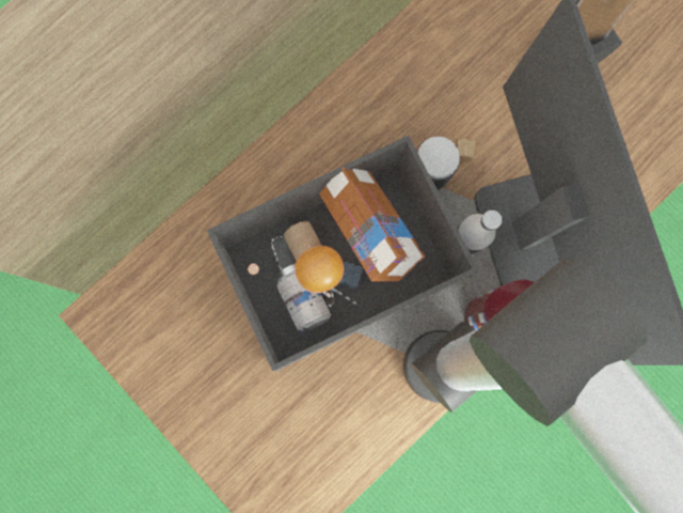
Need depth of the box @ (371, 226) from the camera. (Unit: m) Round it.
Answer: 1.1 meters.
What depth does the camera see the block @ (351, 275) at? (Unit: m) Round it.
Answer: 1.3 meters.
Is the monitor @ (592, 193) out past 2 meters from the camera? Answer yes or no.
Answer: No.
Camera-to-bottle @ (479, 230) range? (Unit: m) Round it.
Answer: 1.1 meters.
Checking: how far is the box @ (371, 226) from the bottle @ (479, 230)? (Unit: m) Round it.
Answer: 0.2 meters.
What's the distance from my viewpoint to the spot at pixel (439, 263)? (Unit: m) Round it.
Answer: 1.3 meters.
